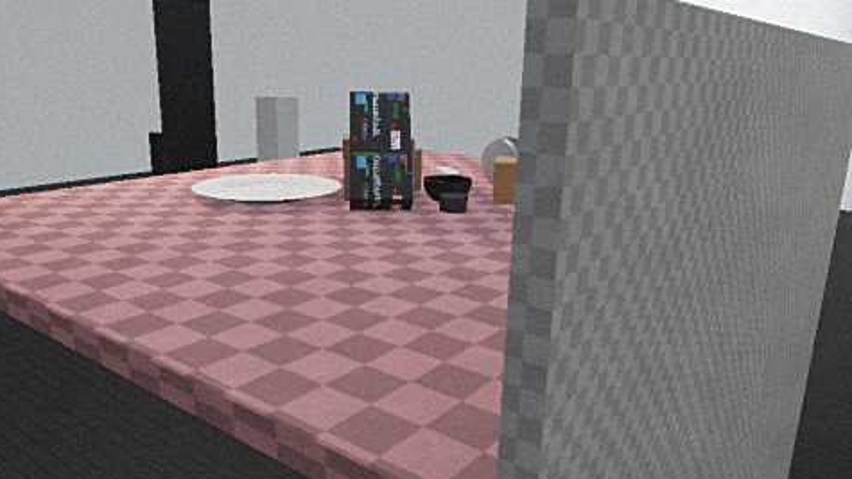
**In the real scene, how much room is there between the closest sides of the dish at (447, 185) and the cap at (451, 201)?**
~2 centimeters

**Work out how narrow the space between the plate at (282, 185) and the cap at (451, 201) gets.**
~17 centimeters

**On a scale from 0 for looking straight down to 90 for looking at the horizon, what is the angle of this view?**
~75 degrees

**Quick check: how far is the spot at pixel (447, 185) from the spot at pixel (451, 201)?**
~6 centimeters

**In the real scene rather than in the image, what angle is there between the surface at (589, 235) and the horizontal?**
~90 degrees

